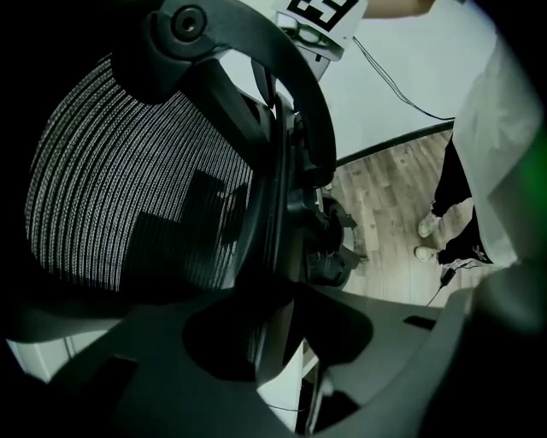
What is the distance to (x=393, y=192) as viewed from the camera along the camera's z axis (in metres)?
0.752

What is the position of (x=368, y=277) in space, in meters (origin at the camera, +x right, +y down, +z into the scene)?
(0.671, 0.421, 0.754)

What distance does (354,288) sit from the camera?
80.0cm

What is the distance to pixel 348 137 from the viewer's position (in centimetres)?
83.4

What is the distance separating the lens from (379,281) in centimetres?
69.8

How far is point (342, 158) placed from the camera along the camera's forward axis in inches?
40.32

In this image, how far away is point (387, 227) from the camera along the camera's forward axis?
0.748 m

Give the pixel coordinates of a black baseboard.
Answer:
(392,144)

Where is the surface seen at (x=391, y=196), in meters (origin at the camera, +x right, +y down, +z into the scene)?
(0.866, -0.167, 0.761)

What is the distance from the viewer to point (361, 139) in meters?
0.821

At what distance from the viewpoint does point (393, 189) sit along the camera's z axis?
2.470ft

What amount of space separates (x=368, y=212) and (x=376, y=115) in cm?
71.9

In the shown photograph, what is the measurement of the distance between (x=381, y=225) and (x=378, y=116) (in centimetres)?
78.8
